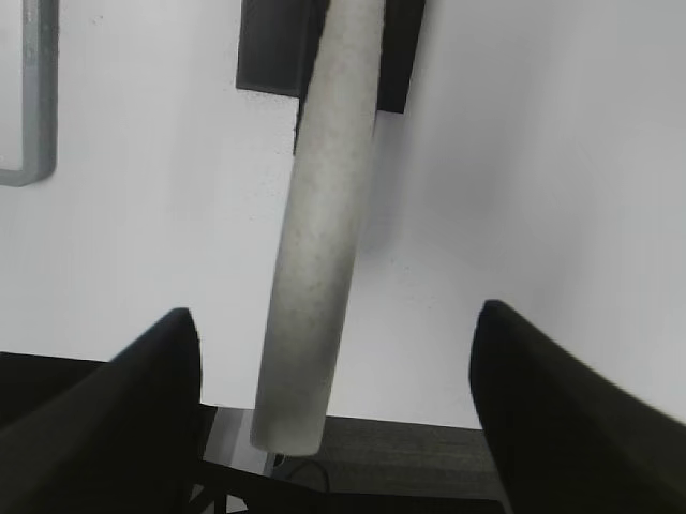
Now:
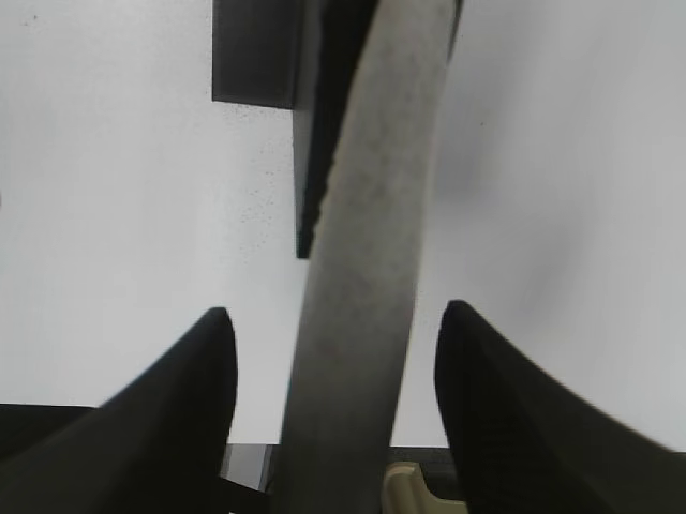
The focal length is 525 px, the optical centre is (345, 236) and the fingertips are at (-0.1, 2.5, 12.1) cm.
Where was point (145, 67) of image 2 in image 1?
[184, 59]
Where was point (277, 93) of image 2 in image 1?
[288, 83]
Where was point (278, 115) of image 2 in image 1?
[289, 102]
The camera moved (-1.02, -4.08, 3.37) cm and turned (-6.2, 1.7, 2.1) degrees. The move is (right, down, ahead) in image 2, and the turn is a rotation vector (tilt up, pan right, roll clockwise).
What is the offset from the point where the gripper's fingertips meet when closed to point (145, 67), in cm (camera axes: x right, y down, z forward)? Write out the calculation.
In image 1: (184, 59)
Lens distortion: small
Corrected for the turn = (184, 59) rotated by (6.2, -1.7, -2.1) degrees = (151, -2)
Disparity in y = -2 - 67 = -69 px
Pixels from centre = -2 - 236 = -238 px
Depth = (focal length * move down - pixels from centre * move ahead) / disparity = (525 * (-4.08) - (-238) * 3.37) / (-69) = (-2142 - (-802.06)) / (-69) = -1339.94 / (-69) = 19.4 cm
Right of the camera = (x - centre x) * depth / focal length = (145 - 345) * 19.4 / 525 = -7.4 cm
Down from the camera = (y - centre y) * depth / focal length = (67 - 236) * 19.4 / 525 = -6.2 cm
Offset = (right, down, depth) - fingertips = (-7.4, -6.2, 19.4) - (-0.1, 2.5, 12.1) = (-7.3, -8.7, 7.3) cm
Is that point where the fingertips would close? no
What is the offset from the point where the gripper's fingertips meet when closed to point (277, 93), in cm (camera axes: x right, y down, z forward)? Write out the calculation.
In image 1: (288, 83)
Lens distortion: small
Corrected for the turn = (288, 83) rotated by (6.2, -1.7, -2.1) degrees = (263, 21)
Disparity in y = 21 - 93 = -72 px
Pixels from centre = 21 - 236 = -215 px
Depth = (focal length * move down - pixels from centre * move ahead) / disparity = (525 * (-4.08) - (-215) * 3.37) / (-72) = (-2142 - (-724.55)) / (-72) = -1417.45 / (-72) = 19.7 cm
Right of the camera = (x - centre x) * depth / focal length = (277 - 345) * 19.7 / 525 = -2.6 cm
Down from the camera = (y - centre y) * depth / focal length = (93 - 236) * 19.7 / 525 = -5.4 cm
Offset = (right, down, depth) - fingertips = (-2.6, -5.4, 19.7) - (-0.1, 2.5, 12.1) = (-2.5, -7.9, 7.6) cm
Is that point where the fingertips would close? no
